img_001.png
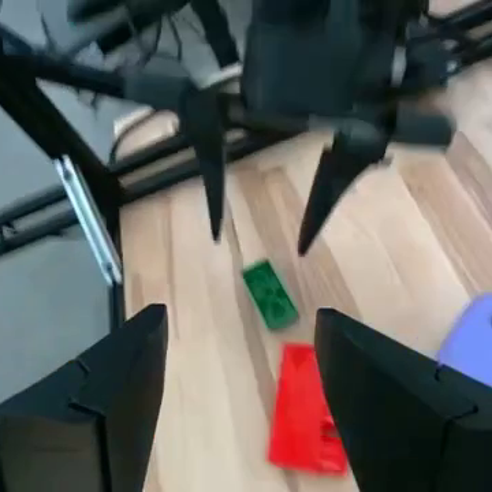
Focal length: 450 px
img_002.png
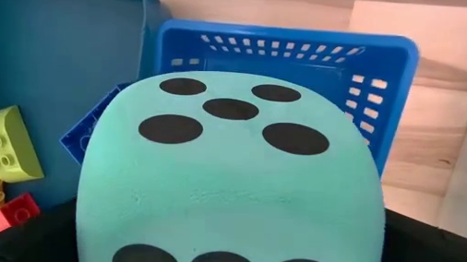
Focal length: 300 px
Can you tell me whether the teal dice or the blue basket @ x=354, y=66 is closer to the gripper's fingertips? the teal dice
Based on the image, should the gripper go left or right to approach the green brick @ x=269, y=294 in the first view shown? right
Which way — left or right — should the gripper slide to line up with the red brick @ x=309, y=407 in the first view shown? right
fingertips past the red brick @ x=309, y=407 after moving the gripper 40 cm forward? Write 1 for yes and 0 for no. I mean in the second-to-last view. 1
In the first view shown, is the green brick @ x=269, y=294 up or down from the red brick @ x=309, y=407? up
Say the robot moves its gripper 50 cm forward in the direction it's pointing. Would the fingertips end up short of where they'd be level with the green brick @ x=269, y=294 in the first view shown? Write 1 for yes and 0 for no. 0
